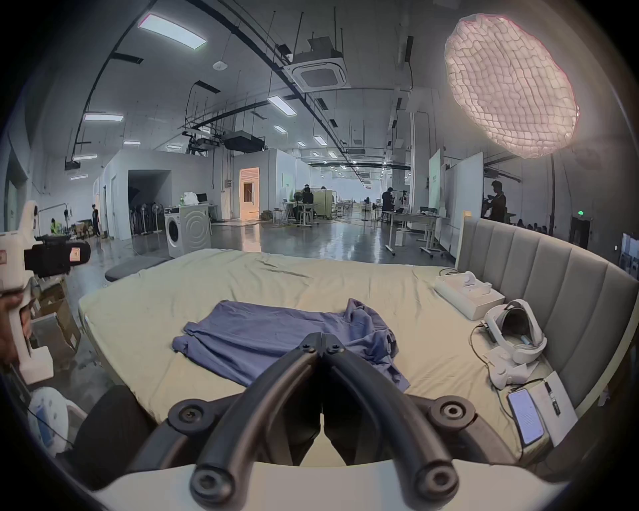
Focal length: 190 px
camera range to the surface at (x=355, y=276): 1.0 m
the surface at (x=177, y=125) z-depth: 4.5 m
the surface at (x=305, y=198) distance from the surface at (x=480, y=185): 5.7 m
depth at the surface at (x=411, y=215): 3.0 m
